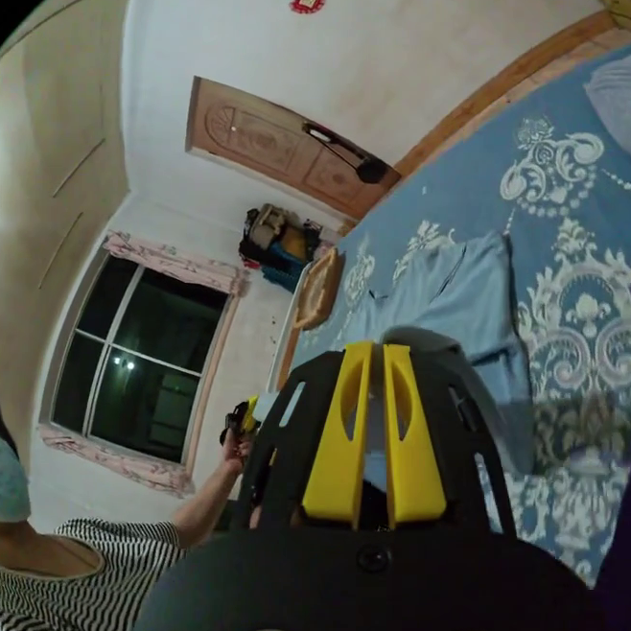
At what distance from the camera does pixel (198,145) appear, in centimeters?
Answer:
About 298.6 cm.
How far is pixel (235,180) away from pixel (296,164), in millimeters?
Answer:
About 873 mm.
